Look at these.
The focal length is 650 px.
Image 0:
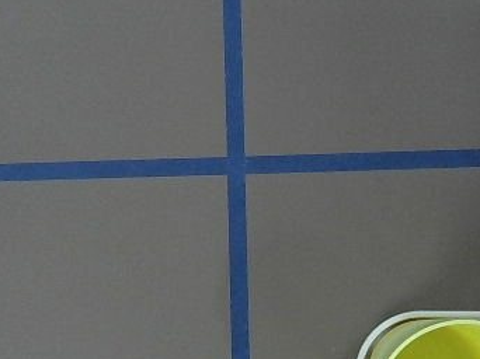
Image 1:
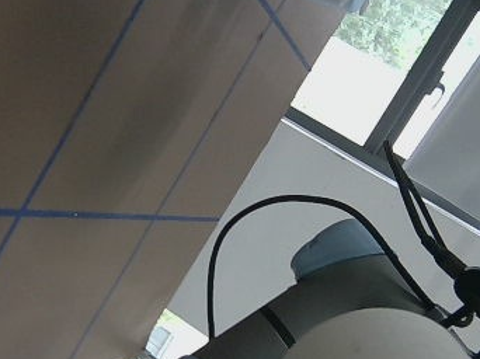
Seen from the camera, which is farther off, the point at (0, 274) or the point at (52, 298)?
My answer is the point at (52, 298).

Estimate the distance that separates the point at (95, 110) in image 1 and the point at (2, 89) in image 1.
Best guess: 17.2 centimeters.

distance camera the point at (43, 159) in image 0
Roughly 36.8 centimeters from the viewpoint.

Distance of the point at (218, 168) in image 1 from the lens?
That's 129.2 centimeters.

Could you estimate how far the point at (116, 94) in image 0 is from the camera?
Somewhere near 36.9 centimeters.

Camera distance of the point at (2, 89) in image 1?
Depth: 60.7 centimeters.

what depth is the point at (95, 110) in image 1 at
I'd say 77.1 centimeters.

